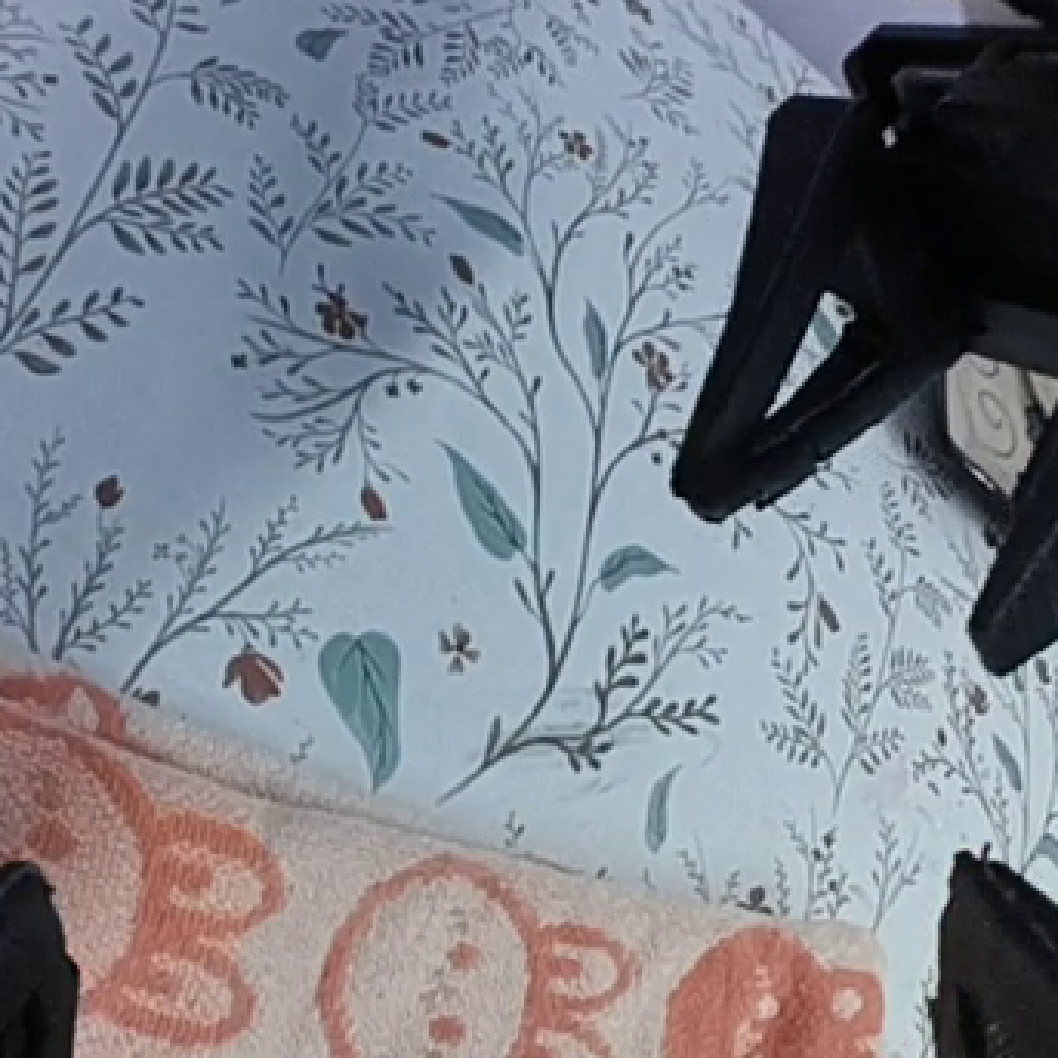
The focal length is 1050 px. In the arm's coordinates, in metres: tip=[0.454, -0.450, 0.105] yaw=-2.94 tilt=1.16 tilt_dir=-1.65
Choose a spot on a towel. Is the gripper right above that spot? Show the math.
Towel: pixel (328, 979)
Going straight down, the gripper lands at: (238, 976)
Error right in the image ≈ 0.018 m
Error up in the image ≈ 0.002 m
Image right, in the arm's axes = (cos(yaw), sin(yaw)) = (cos(-2.94), sin(-2.94)) = (-0.980, -0.200)
Image up, in the arm's axes = (-sin(yaw), cos(yaw)) = (0.200, -0.980)
Move = error right × image right + error up × image up = 0.018 × (-0.980, -0.200) + 0.002 × (0.200, -0.980) = (-0.017, -0.006) m
New position = tip + move = (0.454, -0.450) + (-0.017, -0.006) = (0.437, -0.456) m
Distance to move = √((-0.017)² + (-0.006)²) = 0.018 m
Lined up (within 0.02 m)? 0.018 < 0.02, so yes
